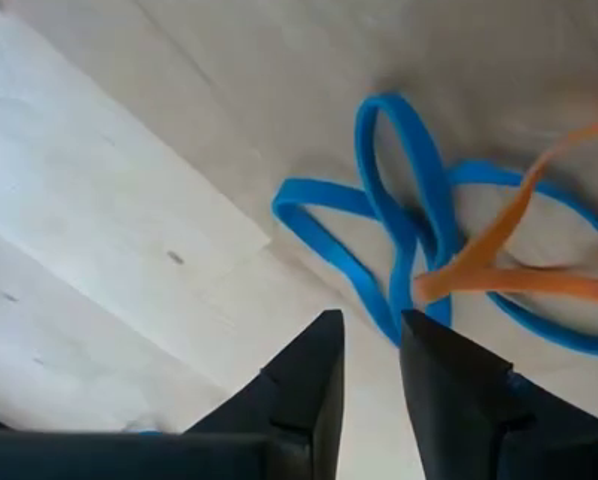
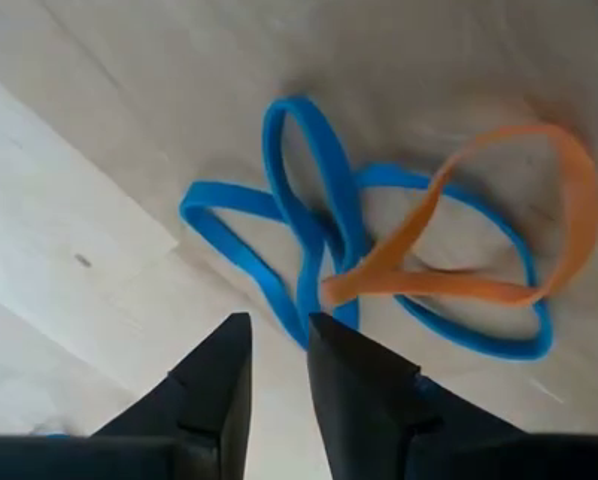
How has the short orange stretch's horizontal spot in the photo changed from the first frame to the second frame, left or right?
left
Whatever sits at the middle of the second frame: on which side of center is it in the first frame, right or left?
right
